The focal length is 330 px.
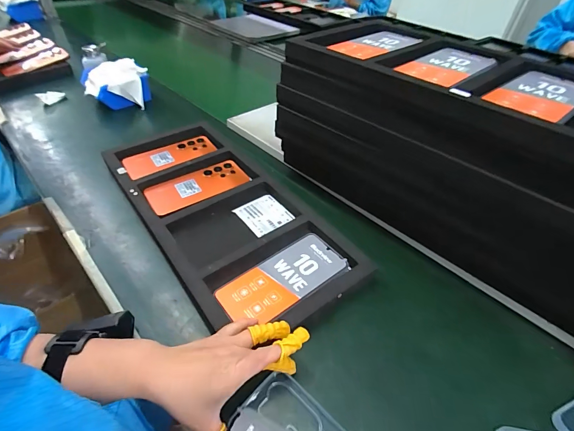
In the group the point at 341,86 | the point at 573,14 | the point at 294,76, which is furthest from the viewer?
the point at 573,14

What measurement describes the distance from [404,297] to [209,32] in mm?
1295

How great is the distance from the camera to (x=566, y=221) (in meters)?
0.326

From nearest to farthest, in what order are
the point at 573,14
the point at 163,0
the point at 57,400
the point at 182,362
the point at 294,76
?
1. the point at 57,400
2. the point at 182,362
3. the point at 294,76
4. the point at 573,14
5. the point at 163,0

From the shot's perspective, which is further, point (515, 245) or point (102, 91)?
point (102, 91)

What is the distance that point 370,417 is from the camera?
34.3cm

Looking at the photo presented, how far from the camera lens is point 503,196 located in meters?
0.356

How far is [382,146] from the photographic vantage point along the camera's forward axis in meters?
0.428

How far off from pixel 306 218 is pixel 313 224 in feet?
0.044

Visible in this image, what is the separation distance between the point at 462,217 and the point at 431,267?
0.100m

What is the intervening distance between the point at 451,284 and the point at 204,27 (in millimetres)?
1332

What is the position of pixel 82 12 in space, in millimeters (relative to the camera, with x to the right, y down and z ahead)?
(-1006, -1000, 1560)

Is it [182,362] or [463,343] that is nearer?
[182,362]

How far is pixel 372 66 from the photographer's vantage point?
396 mm

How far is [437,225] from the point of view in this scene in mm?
442

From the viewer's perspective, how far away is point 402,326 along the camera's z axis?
0.414 metres

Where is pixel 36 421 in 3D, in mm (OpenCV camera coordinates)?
(-163, 133, 205)

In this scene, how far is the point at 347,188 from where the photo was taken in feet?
1.742

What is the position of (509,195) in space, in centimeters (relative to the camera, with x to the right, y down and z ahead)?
(23.3, -2.1, 35.1)

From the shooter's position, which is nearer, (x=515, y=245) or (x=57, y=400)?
(x=57, y=400)

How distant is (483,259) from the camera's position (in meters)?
0.418

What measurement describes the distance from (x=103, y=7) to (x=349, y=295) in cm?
188.2

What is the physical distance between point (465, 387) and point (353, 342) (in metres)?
0.125
